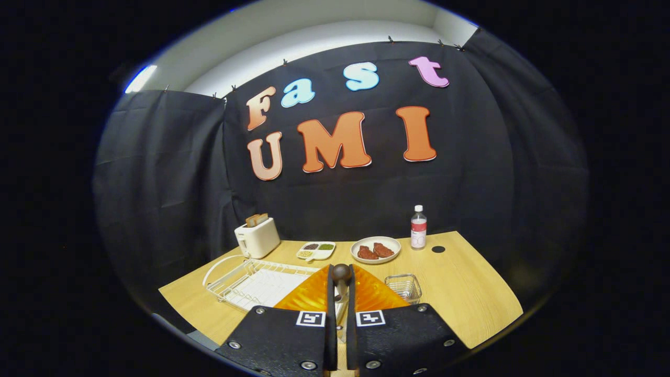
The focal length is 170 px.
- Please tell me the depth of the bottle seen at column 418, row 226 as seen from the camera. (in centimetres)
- 55.6 centimetres
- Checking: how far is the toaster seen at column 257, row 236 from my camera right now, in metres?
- 0.626 metres
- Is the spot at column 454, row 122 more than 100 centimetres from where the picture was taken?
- nope
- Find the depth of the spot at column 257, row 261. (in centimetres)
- 49.2 centimetres
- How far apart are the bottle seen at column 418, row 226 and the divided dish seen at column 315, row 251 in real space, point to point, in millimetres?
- 416 millimetres
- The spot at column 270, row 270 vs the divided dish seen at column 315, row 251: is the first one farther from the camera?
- nope
